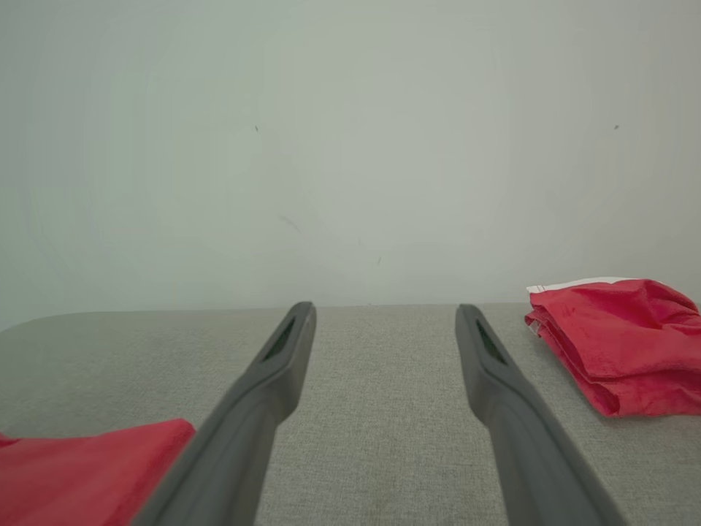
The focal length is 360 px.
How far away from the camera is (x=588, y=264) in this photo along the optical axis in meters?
0.578

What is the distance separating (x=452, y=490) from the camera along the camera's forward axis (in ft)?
0.715

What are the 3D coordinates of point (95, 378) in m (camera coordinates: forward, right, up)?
(0.405, -0.270, -0.123)

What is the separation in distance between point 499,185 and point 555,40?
0.214 meters

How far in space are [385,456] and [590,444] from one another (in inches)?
5.62

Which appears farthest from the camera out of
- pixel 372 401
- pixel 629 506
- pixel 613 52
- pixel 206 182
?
pixel 206 182

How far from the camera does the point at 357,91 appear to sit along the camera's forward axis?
55.3cm

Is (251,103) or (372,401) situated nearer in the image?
(372,401)

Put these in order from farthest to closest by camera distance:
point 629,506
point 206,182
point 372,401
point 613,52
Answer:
point 206,182 → point 613,52 → point 372,401 → point 629,506

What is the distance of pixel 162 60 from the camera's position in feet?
2.011

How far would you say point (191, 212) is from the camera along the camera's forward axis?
0.707 metres

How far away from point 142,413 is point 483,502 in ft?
0.952

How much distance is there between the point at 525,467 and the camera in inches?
2.38

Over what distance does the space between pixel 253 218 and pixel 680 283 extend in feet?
2.495

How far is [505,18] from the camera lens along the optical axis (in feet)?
1.544

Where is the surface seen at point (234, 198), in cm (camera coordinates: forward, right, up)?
(67.5, -20.6, 11.6)

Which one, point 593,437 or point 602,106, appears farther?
point 602,106

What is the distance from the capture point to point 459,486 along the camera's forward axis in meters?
0.220

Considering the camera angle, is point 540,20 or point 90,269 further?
point 90,269

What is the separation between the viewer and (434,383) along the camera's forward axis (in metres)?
0.308

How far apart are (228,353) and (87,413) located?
0.423 ft

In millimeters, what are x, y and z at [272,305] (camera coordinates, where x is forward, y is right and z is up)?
(747, -156, -86)

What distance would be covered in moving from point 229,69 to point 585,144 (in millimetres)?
566
